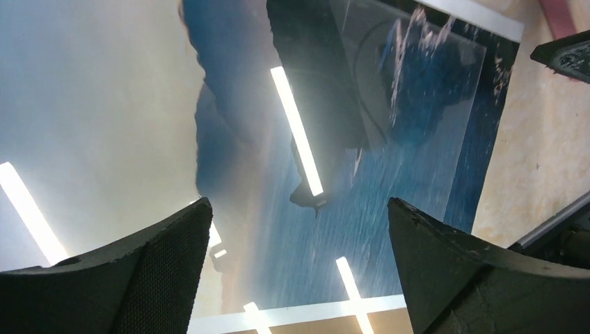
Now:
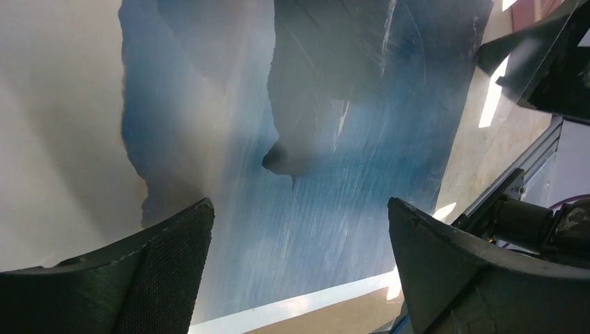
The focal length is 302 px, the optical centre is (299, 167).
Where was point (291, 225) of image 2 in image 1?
[316, 245]
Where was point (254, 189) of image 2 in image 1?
[284, 217]
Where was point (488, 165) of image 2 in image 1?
[544, 193]
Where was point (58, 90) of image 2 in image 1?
[164, 163]
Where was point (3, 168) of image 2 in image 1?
[138, 205]
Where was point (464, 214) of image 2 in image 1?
[518, 243]
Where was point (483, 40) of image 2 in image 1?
[512, 76]
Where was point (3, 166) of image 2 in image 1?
[139, 205]
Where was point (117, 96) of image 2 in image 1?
[194, 162]
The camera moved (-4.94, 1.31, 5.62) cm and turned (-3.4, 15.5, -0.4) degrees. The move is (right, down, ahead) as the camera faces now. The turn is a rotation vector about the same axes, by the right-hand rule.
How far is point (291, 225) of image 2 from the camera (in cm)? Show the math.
In image 1: (316, 245)
Lens distortion: small
With the camera's turn undone = (316, 245) rotated by (3.4, -15.5, 0.4) degrees = (233, 227)
Shift in x = 233 − 291 = -58 px
Pixels from centre = 233 − 299 = -66 px
Depth = (focal length × move right − pixels from centre × move ahead) ÷ shift = (302 × (-4.94) − (-66) × 5.62) ÷ (-58) = (-1491.88 − (-370.92)) ÷ (-58) = -1120.96 ÷ (-58) = 19.3 cm
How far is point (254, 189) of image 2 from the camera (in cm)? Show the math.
In image 1: (284, 217)
Lens distortion: small
With the camera's turn undone = (284, 217) rotated by (3.4, -15.5, 0.4) degrees = (199, 200)
Shift in x = 199 − 254 = -55 px
Pixels from centre = 199 − 299 = -100 px
Depth = (focal length × move right − pixels from centre × move ahead) ÷ shift = (302 × (-4.94) − (-100) × 5.62) ÷ (-55) = (-1491.88 − (-562)) ÷ (-55) = -929.88 ÷ (-55) = 16.9 cm
